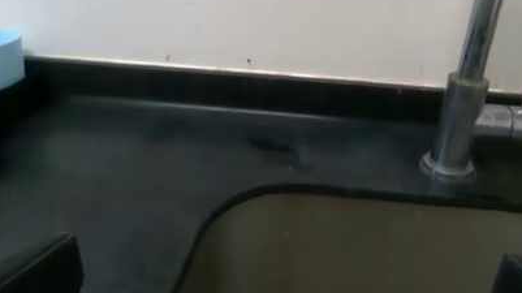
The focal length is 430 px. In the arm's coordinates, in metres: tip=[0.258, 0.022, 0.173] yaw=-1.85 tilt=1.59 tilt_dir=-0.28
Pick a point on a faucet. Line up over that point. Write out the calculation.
Faucet: at (473, 117)
Going straight down, the gripper lands: below the image
Gap right in the image ~ 0.171 m
Gap up in the image ~ 0.286 m
Image right, in the arm's axes = (cos(yaw), sin(yaw)) = (cos(-1.85), sin(-1.85)) = (-0.276, -0.961)
Image up, in the arm's axes = (-sin(yaw), cos(yaw)) = (0.961, -0.276)
Move = gap right * image right + gap up * image up = 0.171 * (-0.276, -0.961) + 0.286 * (0.961, -0.276) = (0.228, -0.243) m
New position = tip + move = (0.258, 0.022) + (0.228, -0.243) = (0.486, -0.221) m
Length of the move = sqrt(0.228**2 + (-0.243)**2) = 0.333 m
Lined up before the move (within 0.02 m)? 0.333 >= 0.02, so no
